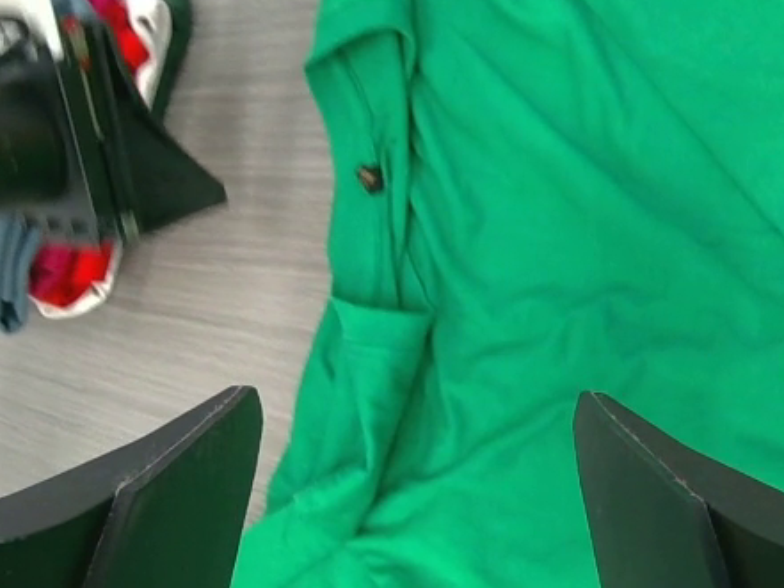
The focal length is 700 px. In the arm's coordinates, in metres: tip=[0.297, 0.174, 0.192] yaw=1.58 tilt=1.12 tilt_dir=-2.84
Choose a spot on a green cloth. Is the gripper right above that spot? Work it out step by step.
Green cloth: pixel (678, 137)
Going straight down, the gripper lands at: (629, 424)
Offset right in the picture ~ 0.027 m
Offset up in the picture ~ 0.122 m
Picture right, in the arm's axes = (cos(yaw), sin(yaw)) = (cos(1.58), sin(1.58)) = (-0.009, 1.000)
Picture up, in the arm's axes = (-sin(yaw), cos(yaw)) = (-1.000, -0.009)
Move = offset right * picture right + offset up * picture up = 0.027 * (-0.009, 1.000) + 0.122 * (-1.000, -0.009) = (-0.122, 0.026) m
New position = tip + move = (0.297, 0.174) + (-0.122, 0.026) = (0.175, 0.200) m
Length of the move = sqrt((-0.122)**2 + 0.026**2) = 0.125 m
Lined up (within 0.02 m)? 0.125 >= 0.02, so no
